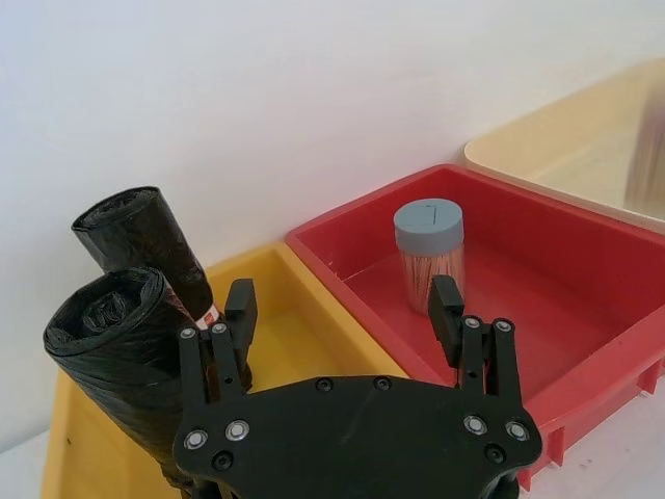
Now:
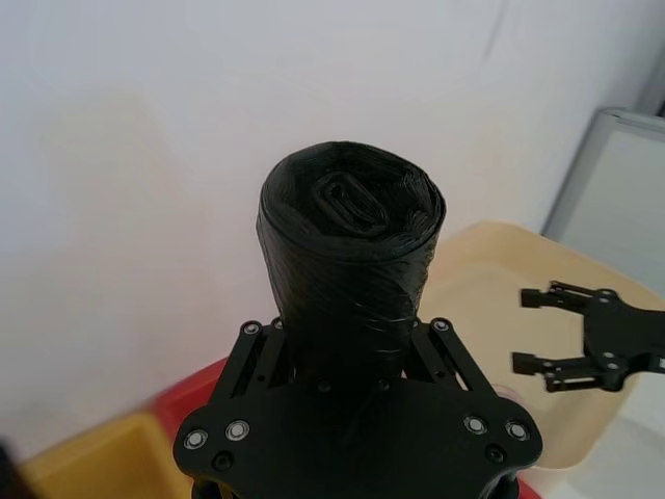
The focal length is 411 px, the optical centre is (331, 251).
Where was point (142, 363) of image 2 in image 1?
[265, 194]
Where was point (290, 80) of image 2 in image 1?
out of view
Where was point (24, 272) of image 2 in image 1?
[159, 91]
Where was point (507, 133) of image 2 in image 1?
out of view
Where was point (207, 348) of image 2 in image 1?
[320, 188]
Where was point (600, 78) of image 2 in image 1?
out of view
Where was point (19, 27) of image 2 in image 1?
out of view
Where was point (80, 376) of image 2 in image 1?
[218, 199]
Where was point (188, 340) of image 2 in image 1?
[301, 175]
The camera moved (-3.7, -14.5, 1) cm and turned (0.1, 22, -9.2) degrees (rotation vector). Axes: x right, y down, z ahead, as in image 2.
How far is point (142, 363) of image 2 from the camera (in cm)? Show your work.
Same point in image 1: (265, 194)
Lens distortion: small
With the camera's turn undone = (265, 194) rotated by (-0.1, -22, 9.2) degrees = (96, 161)
Disparity in y = 161 - 363 = -202 px
Pixels from centre = 161 - 251 = -90 px
Depth = (focal length * move down - pixels from centre * move ahead) / disparity = (411 * (-14.5) - (-90) * 1) / (-202) = (-5959.5 - (-90)) / (-202) = -5869.5 / (-202) = 29.1 cm
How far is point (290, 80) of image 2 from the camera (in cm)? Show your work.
Same point in image 1: out of view, so can't triangulate
Estimated depth ~ 26.2 cm
